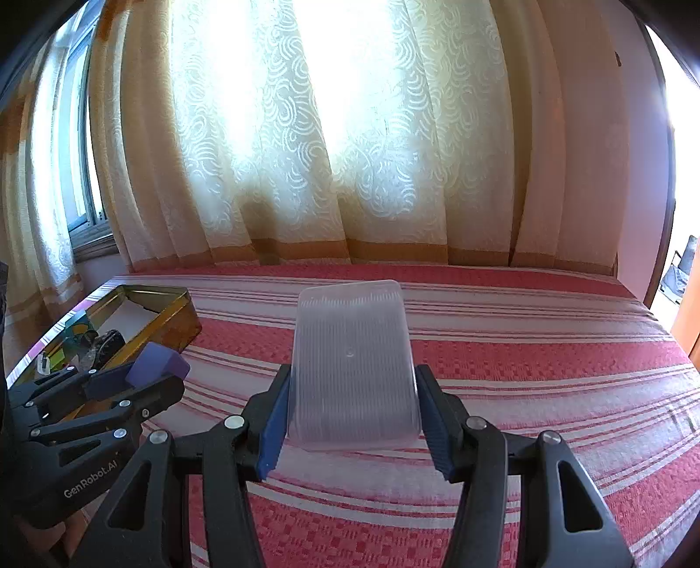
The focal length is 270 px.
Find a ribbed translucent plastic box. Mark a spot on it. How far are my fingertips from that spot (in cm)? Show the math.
Where the fingertips would meet: pixel (355, 375), depth ≈ 12.9 cm
Ribbed translucent plastic box: pixel (353, 397), depth ≈ 9.9 cm
Ahead = object depth - fingertip depth = 9.9 - 12.9 = -3.0 cm
Right of the fingertips ≈ -0.1 cm
Down from the fingertips ≈ 0.1 cm
Total distance = √(ahead² + right² + down²) = √((-3.0)² + (-0.1)² + 0.1²) = 3.0 cm
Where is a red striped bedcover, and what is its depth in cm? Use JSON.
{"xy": [536, 350], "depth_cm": 21.6}
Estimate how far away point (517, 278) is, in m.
0.341
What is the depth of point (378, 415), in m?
0.094
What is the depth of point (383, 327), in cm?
11.6
